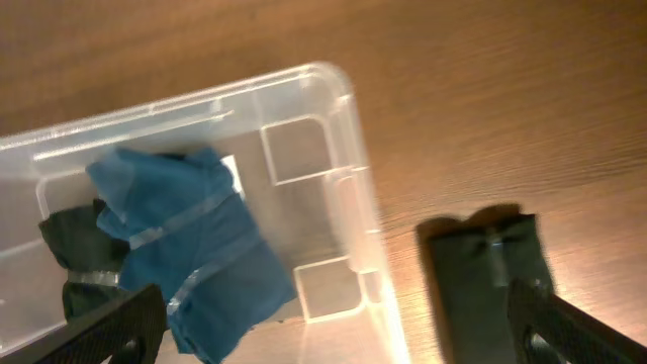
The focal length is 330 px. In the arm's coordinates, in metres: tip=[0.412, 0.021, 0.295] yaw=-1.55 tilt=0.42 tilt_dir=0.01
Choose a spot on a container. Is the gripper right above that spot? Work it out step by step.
Container: at (327, 216)
Spot straight below the gripper: (320, 207)
Error right in the image ~ 0.008 m
Error up in the image ~ -0.011 m
Image right, in the arm's axes = (cos(yaw), sin(yaw)) = (cos(-1.55), sin(-1.55)) = (0.021, -1.000)
Image up, in the arm's axes = (-sin(yaw), cos(yaw)) = (1.000, 0.021)
Move = error right * image right + error up * image up = 0.008 * (0.021, -1.000) + (-0.011) * (1.000, 0.021) = (-0.011, -0.008) m
Goal = tip + move = (0.412, 0.021) + (-0.011, -0.008) = (0.401, 0.013) m
Distance to move = sqrt((-0.011)**2 + (-0.008)**2) = 0.014 m
Lined up (within 0.02 m)? 0.014 < 0.02, so yes
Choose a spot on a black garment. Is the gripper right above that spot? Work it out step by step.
Black garment: at (472, 278)
Spot straight below the gripper: (320, 207)
Error right in the image ~ 0.180 m
Error up in the image ~ -0.082 m
Image right, in the arm's axes = (cos(yaw), sin(yaw)) = (cos(-1.55), sin(-1.55)) = (0.021, -1.000)
Image up, in the arm's axes = (-sin(yaw), cos(yaw)) = (1.000, 0.021)
Move = error right * image right + error up * image up = 0.180 * (0.021, -1.000) + (-0.082) * (1.000, 0.021) = (-0.078, -0.182) m
Goal = tip + move = (0.412, 0.021) + (-0.078, -0.182) = (0.334, -0.161) m
Distance to move = sqrt((-0.078)**2 + (-0.182)**2) = 0.198 m
Lined up (within 0.02 m)? 0.198 >= 0.02, so no
